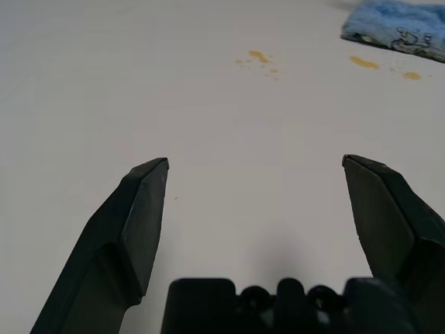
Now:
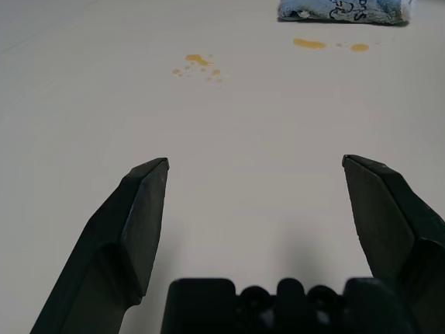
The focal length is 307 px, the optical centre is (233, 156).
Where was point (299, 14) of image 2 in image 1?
[362, 37]
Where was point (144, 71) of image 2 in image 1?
[209, 55]
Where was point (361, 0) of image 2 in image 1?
[427, 37]
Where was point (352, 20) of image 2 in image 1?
[411, 53]
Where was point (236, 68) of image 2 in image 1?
[294, 72]
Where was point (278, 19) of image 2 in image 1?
[341, 36]
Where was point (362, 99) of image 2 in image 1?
[407, 126]
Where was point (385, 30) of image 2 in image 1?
[443, 70]
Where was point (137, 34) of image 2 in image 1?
[207, 21]
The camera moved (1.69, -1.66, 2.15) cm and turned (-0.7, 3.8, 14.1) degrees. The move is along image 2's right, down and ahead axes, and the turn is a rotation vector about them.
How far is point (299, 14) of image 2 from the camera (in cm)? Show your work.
Match in image 1: (362, 37)
Lens distortion: small
Corrected for the turn = (362, 37) rotated by (0.7, -3.8, -14.1) degrees = (307, 10)
Disparity in x = 307 − 299 = 8 px, too small to triangulate
Estimated depth ≈ 40.6 cm
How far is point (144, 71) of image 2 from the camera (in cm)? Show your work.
Match in image 1: (209, 55)
Lens distortion: small
Corrected for the turn = (209, 55) rotated by (0.7, -3.8, -14.1) degrees = (164, 61)
Disparity in x = 164 − 144 = 20 px
Pixels from centre = 164 − 233 = -69 px
Depth = (focal length × move right − pixels from centre × move ahead) ÷ disparity = (307 × 1.69 − (-69) × 2.15) ÷ 20 = (518.83 − (-148.35)) ÷ 20 = 667.18 ÷ 20 = 33.4 cm
